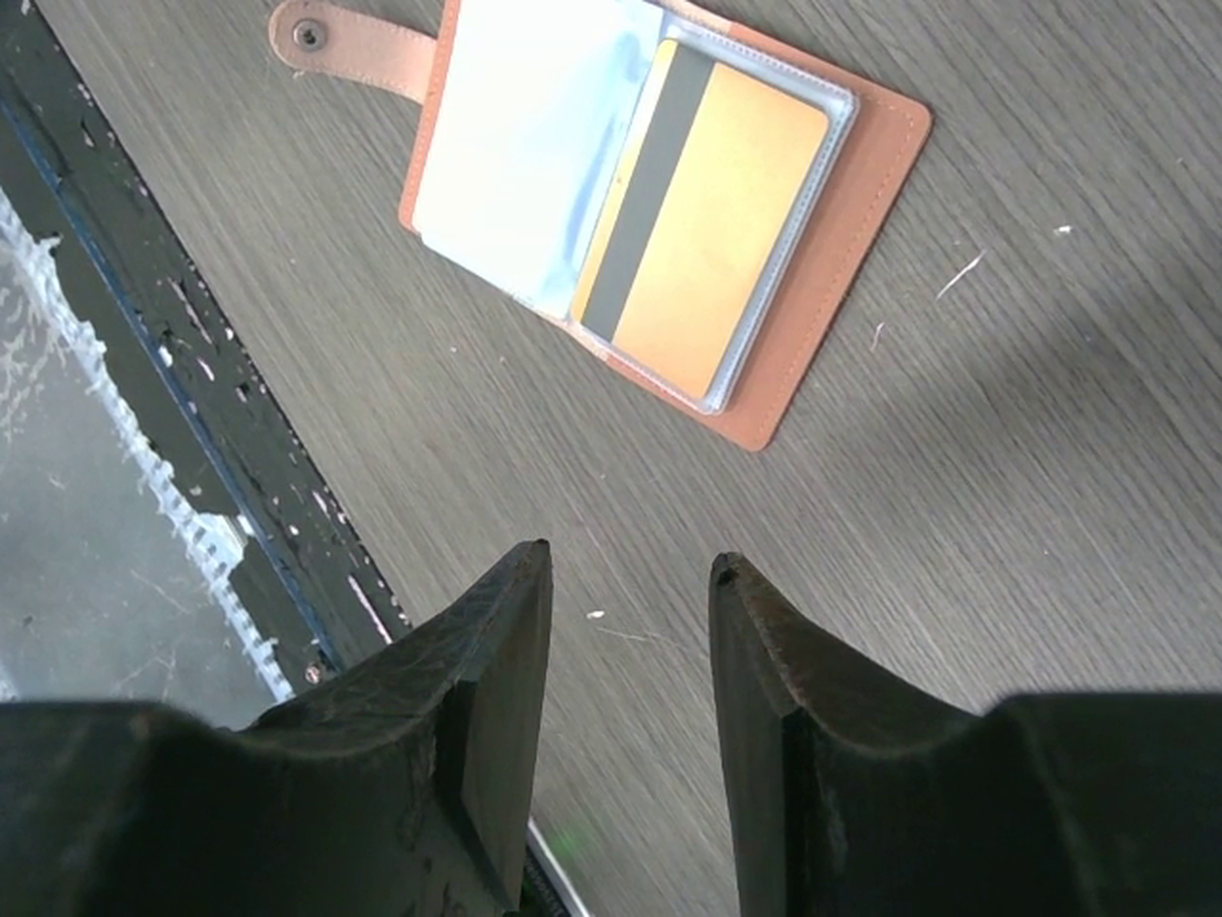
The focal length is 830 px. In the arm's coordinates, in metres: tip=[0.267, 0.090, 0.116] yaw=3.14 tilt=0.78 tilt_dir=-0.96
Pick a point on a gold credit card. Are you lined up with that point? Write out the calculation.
Gold credit card: pixel (716, 157)
Going straight down, the gripper lands at: (816, 446)
Error right in the picture ≈ -0.027 m
Error up in the picture ≈ 0.080 m
Picture right, in the arm's axes = (cos(yaw), sin(yaw)) = (cos(3.14), sin(3.14)) = (-1.000, 0.002)
Picture up, in the arm's axes = (-sin(yaw), cos(yaw)) = (-0.002, -1.000)
Move = error right · picture right + error up · picture up = -0.027 · (-1.000, 0.002) + 0.080 · (-0.002, -1.000) = (0.027, -0.080) m
New position = tip + move = (0.267, 0.090) + (0.027, -0.080) = (0.294, 0.010) m
Distance to move = √(0.027² + (-0.080)²) = 0.084 m
Lined up (within 0.02 m)? 0.084 ≥ 0.02, so no
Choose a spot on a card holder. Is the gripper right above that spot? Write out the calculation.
Card holder: pixel (537, 86)
Going straight down, the gripper lands at: (816, 446)
Error right in the picture ≈ -0.088 m
Error up in the picture ≈ 0.103 m
Picture right, in the arm's axes = (cos(yaw), sin(yaw)) = (cos(3.14), sin(3.14)) = (-1.000, 0.002)
Picture up, in the arm's axes = (-sin(yaw), cos(yaw)) = (-0.002, -1.000)
Move = error right · picture right + error up · picture up = -0.088 · (-1.000, 0.002) + 0.103 · (-0.002, -1.000) = (0.088, -0.103) m
New position = tip + move = (0.267, 0.090) + (0.088, -0.103) = (0.355, -0.013) m
Distance to move = √(0.088² + (-0.103)²) = 0.135 m
Lined up (within 0.02 m)? 0.135 ≥ 0.02, so no
